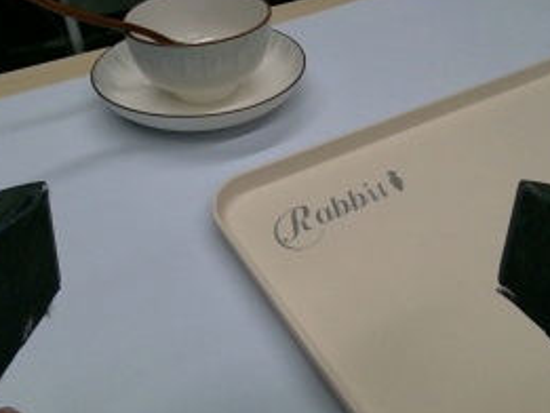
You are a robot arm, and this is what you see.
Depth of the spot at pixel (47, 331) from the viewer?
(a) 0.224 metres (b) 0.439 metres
(a)
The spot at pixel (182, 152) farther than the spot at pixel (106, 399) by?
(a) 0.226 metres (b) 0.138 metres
(b)
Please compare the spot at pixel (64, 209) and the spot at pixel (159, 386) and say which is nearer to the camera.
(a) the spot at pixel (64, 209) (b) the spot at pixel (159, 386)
(b)
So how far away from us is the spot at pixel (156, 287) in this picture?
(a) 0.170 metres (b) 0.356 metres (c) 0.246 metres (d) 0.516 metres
(c)
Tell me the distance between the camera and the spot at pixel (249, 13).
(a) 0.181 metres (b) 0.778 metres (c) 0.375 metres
(c)
